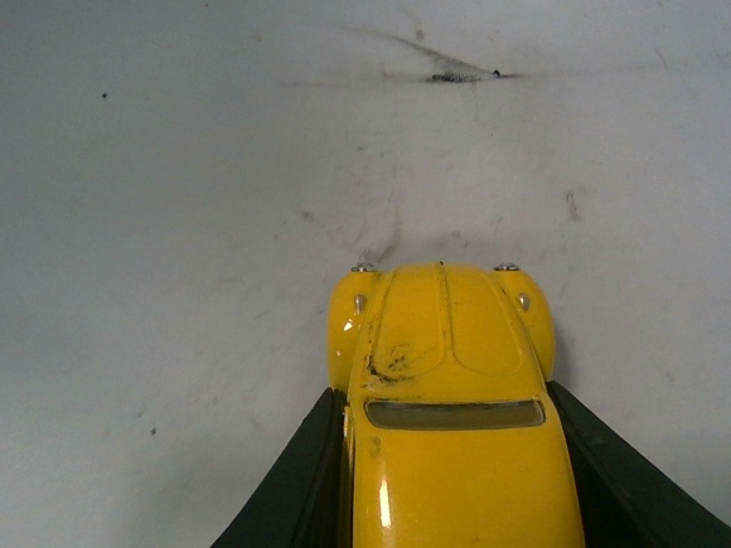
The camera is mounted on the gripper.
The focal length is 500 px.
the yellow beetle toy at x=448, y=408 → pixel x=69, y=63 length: 6.0 in
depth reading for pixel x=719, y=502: 4.3 in
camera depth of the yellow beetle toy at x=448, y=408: 3.2 in
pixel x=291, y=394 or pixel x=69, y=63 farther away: pixel x=69, y=63
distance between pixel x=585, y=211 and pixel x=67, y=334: 5.4 in
